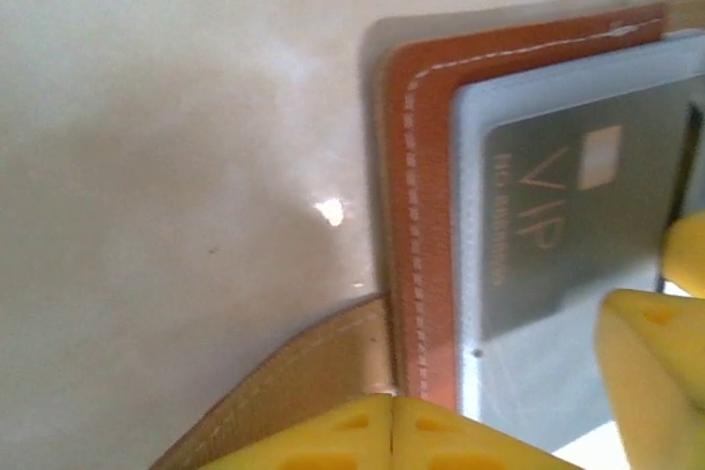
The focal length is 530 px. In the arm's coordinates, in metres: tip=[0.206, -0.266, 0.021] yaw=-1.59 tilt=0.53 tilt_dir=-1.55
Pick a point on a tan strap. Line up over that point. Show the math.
Tan strap: at (277, 401)
Spot straight below the gripper: (376, 401)
Error right in the image ≈ -0.018 m
Error up in the image ≈ 0.008 m
Image right, in the arm's axes = (cos(yaw), sin(yaw)) = (cos(-1.59), sin(-1.59)) = (-0.019, -1.000)
Image up, in the arm's axes = (-sin(yaw), cos(yaw)) = (1.000, -0.019)
Move = error right · image right + error up · image up = -0.018 · (-0.019, -1.000) + 0.008 · (1.000, -0.019) = (0.008, 0.018) m
Goal = tip + move = (0.206, -0.266) + (0.008, 0.018) = (0.214, -0.248) m
Distance to move = √(0.008² + 0.018²) = 0.01970 m
Already lined up (within 0.02 m)? 0.01970 < 0.02, so yes
